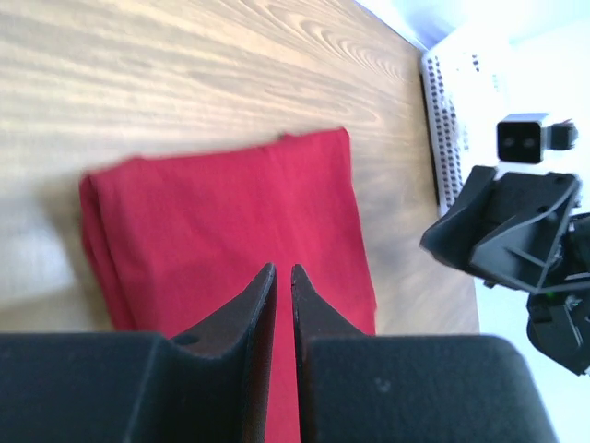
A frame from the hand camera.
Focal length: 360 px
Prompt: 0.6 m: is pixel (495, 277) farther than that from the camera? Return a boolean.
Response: False

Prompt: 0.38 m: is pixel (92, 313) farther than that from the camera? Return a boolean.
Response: False

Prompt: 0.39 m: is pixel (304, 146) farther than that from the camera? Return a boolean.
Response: False

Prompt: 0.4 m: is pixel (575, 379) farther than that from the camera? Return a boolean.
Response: True

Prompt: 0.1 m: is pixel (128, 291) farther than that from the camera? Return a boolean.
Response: True

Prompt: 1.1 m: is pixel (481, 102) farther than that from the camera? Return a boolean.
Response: False

